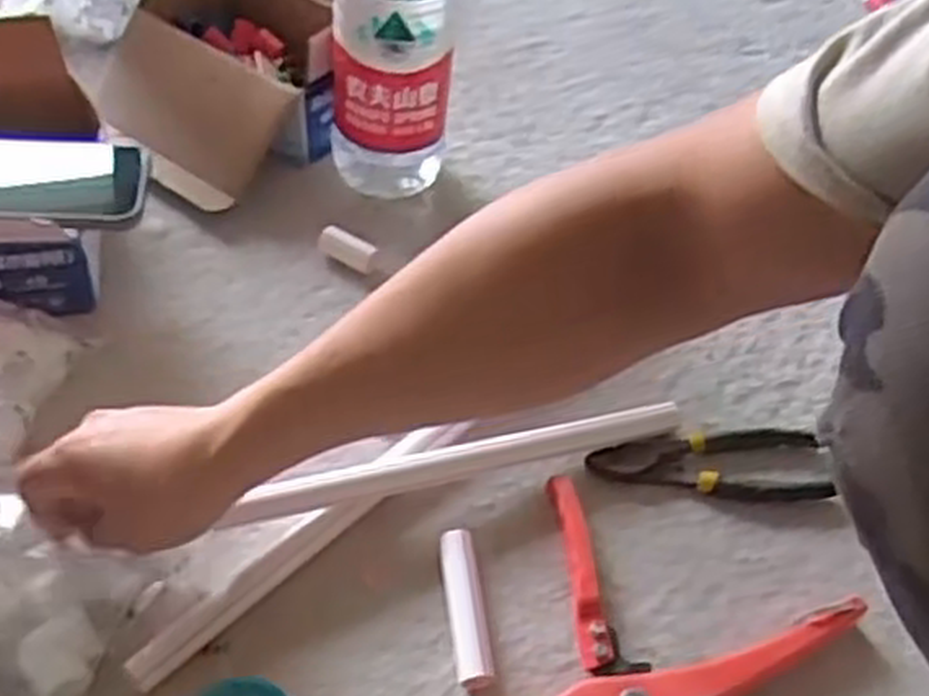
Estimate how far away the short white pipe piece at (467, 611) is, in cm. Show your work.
Edges: (453, 528), (479, 692)
True span ≈ 9.6 cm
Apparent span = √((479 - 453)² + (692 - 528)²) = 166 px
Focal length ≈ 1080 px
Depth = focal length × true span / apparent span = 1080 × 9.6 / 166 = 62.5 cm
